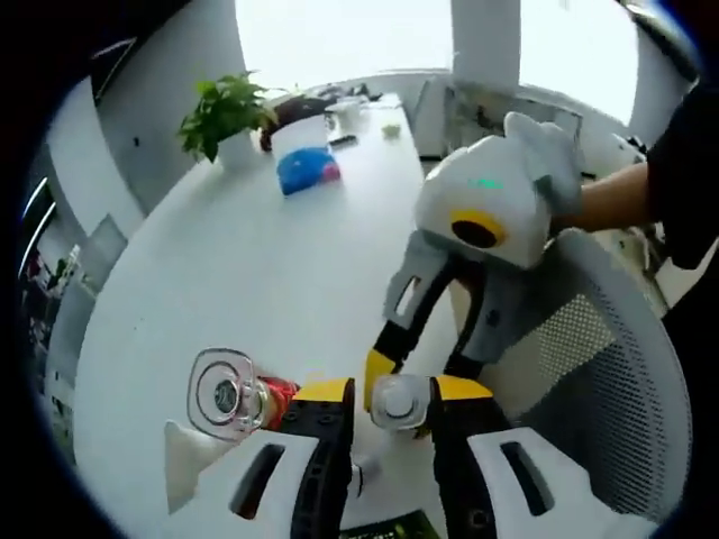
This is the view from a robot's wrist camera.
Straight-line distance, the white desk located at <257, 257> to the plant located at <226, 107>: 577 millimeters.
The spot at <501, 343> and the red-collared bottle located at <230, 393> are 146 millimeters apart.
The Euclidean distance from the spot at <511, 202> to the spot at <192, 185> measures 1068 millimeters.
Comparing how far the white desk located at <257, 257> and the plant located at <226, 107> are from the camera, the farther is the plant.
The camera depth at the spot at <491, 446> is 51 millimeters.
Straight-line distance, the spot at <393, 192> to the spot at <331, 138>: 419 millimeters.
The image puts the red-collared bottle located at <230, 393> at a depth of 73 millimeters.
